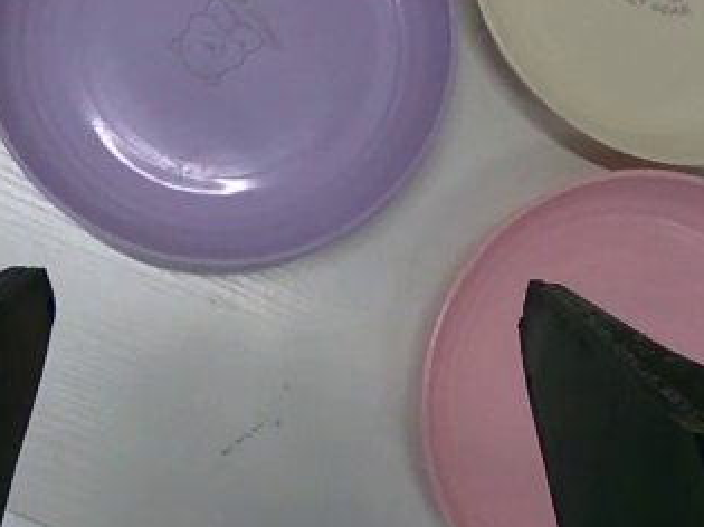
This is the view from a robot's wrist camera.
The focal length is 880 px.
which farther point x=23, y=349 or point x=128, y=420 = point x=128, y=420
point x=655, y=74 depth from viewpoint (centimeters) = 40.4
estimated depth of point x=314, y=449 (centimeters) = 37.3
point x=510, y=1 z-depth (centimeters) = 39.5
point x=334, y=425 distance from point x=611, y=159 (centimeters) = 17.2
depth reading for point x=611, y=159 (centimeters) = 40.1
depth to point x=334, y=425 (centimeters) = 37.5
